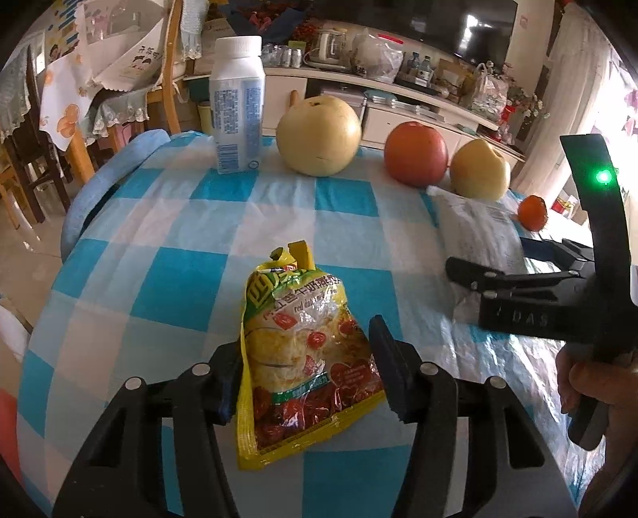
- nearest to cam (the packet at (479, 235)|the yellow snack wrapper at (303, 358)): the yellow snack wrapper
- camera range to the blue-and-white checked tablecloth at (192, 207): 7.2 in
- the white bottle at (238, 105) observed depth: 6.6 in
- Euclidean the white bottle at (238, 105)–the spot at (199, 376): 7.8 in
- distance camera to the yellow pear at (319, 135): 7.4 in
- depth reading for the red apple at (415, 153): 8.4 in
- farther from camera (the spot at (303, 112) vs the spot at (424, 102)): the spot at (424, 102)
